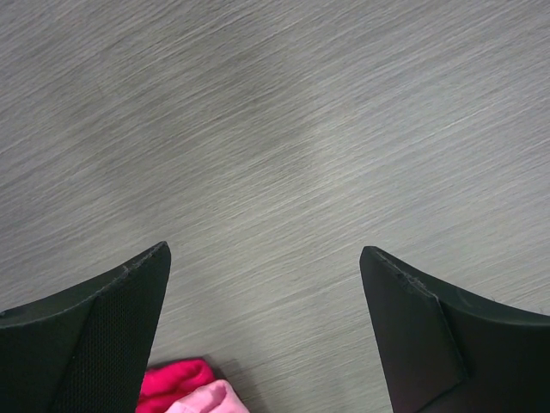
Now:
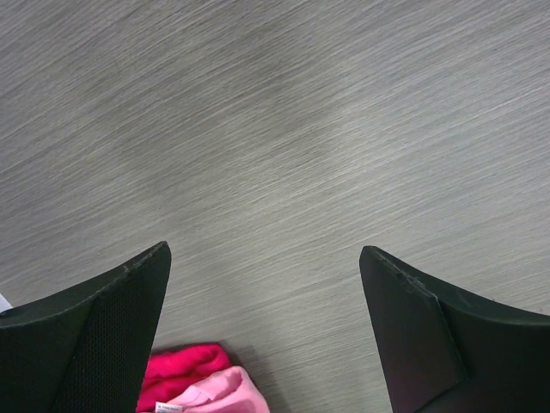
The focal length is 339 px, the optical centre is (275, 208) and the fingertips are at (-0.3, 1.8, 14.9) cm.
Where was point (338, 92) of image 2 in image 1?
[308, 114]
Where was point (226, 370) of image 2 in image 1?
[210, 384]
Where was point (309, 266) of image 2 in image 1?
[288, 277]
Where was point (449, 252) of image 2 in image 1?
[418, 259]
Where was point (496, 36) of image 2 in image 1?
[444, 64]
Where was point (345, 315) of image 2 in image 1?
[324, 323]
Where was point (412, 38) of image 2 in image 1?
[373, 65]
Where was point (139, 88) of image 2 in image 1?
[122, 112]
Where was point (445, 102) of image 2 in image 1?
[405, 122]
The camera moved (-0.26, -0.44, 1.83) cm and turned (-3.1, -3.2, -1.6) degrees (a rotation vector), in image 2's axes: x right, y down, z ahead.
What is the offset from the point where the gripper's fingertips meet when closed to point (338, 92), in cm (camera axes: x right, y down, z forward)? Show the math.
Same point in image 1: (308, 114)
Lens distortion: small
With the camera's turn undone = (308, 114) rotated by (3.1, 3.2, 1.6) degrees = (331, 94)
Disparity in x = 331 - 338 = -7 px, too small to triangulate
Estimated depth ~ 26.8 cm
Right of the camera = (x - centre x) * depth / focal length = (338 - 275) * 26.8 / 339 = 5.0 cm
Down from the camera = (y - centre y) * depth / focal length = (92 - 208) * 26.8 / 339 = -9.2 cm
Offset = (right, down, depth) - fingertips = (5.0, -9.2, 26.8) - (-0.3, 1.8, 14.9) = (5.3, -11.0, 11.9) cm
Is that point where the fingertips would close? no
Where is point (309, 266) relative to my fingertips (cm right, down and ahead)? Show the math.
Same point in image 1: (288, 277)
Lens distortion: small
With the camera's turn undone = (288, 277) rotated by (3.1, 3.2, 1.6) degrees = (305, 259)
Disparity in y = 259 - 266 = -7 px, too small to triangulate
Estimated depth ~ 33.3 cm
Right of the camera = (x - centre x) * depth / focal length = (309 - 275) * 33.3 / 339 = 3.3 cm
Down from the camera = (y - centre y) * depth / focal length = (266 - 208) * 33.3 / 339 = 5.7 cm
Offset = (right, down, depth) - fingertips = (3.3, 5.7, 33.3) - (-0.3, 1.8, 14.9) = (3.6, 3.9, 18.4) cm
Is that point where the fingertips would close? no
